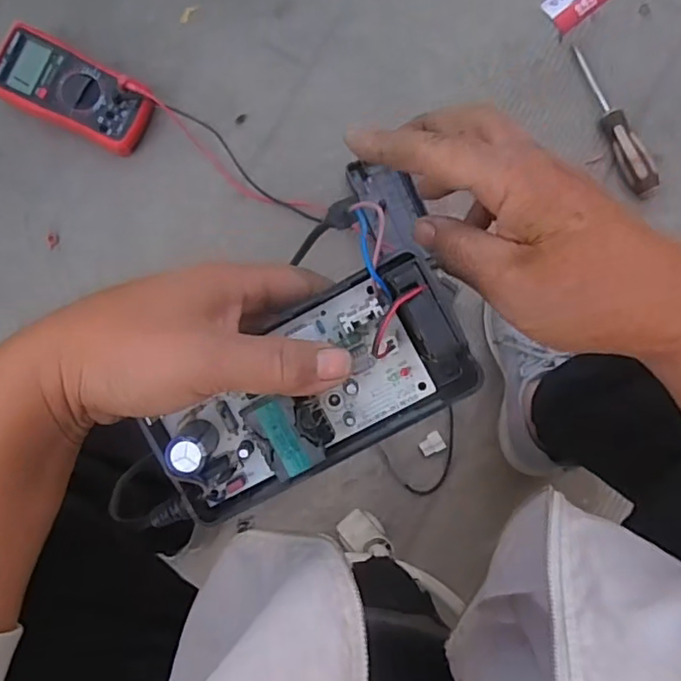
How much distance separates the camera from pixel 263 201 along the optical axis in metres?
0.732

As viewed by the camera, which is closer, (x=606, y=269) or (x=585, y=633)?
(x=606, y=269)

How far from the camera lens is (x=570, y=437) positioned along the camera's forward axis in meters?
0.619

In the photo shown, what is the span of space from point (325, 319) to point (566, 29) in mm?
707

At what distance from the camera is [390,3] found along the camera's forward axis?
0.771m

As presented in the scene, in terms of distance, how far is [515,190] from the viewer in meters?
0.239

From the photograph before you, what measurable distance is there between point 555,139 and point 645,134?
11.0 cm

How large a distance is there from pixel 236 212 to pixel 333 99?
7.53 inches

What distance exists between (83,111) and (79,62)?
0.194 ft

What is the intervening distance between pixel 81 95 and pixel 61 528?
0.550 metres

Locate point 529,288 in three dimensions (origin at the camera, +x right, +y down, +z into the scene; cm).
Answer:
(7.3, -2.0, 23.9)

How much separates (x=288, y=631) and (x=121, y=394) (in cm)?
11.3

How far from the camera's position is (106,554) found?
0.413m

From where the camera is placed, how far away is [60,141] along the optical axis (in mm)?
729

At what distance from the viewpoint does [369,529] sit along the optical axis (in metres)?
0.683

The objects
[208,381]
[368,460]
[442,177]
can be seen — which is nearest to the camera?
[208,381]

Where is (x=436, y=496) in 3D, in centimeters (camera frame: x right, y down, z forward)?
(11.4, 19.0, 72.8)

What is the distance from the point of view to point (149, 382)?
21.1cm

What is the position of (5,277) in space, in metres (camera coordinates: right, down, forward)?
(-0.427, -0.080, 0.715)

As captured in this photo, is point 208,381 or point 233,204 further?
point 233,204

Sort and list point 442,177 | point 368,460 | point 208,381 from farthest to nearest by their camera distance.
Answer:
point 368,460, point 442,177, point 208,381

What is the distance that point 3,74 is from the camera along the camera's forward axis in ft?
2.250

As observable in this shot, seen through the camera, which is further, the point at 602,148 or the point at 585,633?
the point at 602,148
